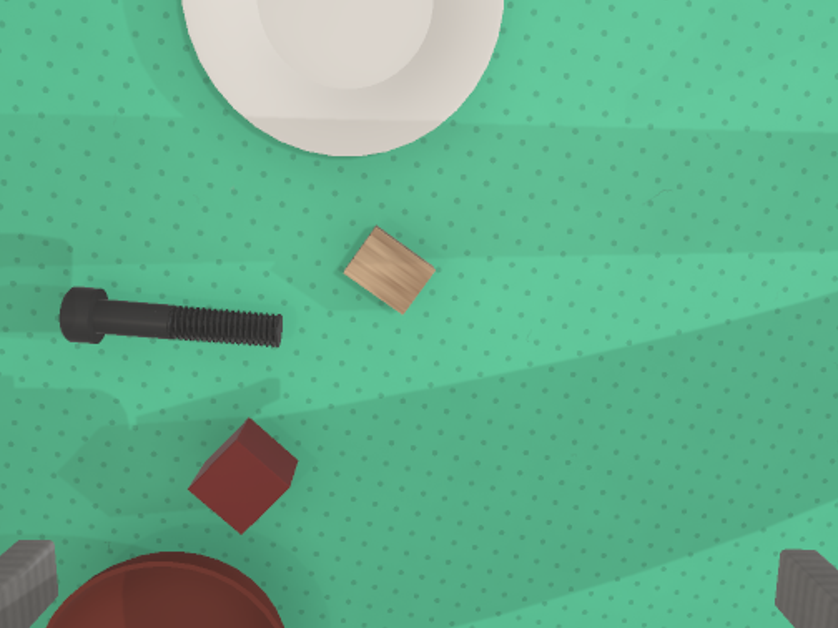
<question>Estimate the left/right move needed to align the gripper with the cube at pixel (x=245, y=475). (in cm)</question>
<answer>left by 9.6</answer>
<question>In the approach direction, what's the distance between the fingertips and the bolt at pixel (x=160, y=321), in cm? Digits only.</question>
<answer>28.7</answer>
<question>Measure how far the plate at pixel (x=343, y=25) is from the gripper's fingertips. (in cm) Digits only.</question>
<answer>34.5</answer>
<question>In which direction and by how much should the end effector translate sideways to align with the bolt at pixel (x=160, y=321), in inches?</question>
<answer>left by 5.6</answer>
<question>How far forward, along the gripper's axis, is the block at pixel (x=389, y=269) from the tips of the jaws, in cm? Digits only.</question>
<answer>29.8</answer>
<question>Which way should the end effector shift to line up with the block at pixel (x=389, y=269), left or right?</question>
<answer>left</answer>
